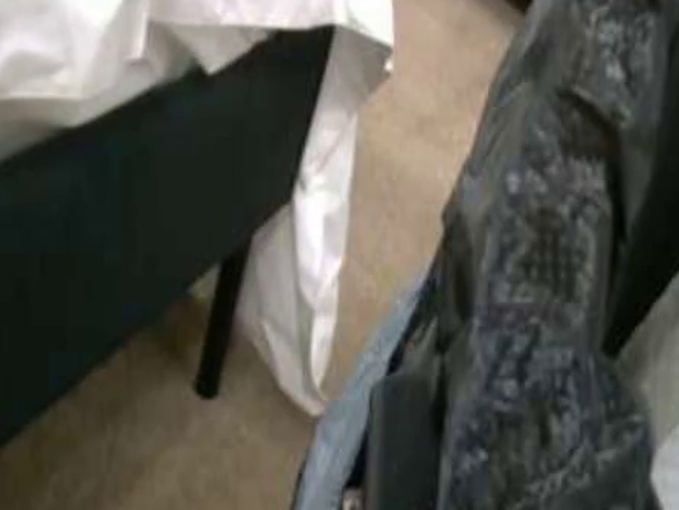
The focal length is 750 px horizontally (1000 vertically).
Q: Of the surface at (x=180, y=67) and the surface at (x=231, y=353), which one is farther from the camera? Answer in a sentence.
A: From the camera's viewpoint, the farther of the surface at (x=231, y=353) and the surface at (x=180, y=67) is the surface at (x=231, y=353).
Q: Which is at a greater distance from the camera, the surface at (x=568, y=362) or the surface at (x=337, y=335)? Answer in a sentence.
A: Between the surface at (x=337, y=335) and the surface at (x=568, y=362), the one that lies farther from the camera is the surface at (x=337, y=335).
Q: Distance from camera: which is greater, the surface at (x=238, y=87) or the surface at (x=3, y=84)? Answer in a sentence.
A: Depth comparison of the surface at (x=238, y=87) and the surface at (x=3, y=84): the farther is the surface at (x=238, y=87).
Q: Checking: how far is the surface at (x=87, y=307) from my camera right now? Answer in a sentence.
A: The camera sees the surface at (x=87, y=307) at a depth of 19.7 inches.
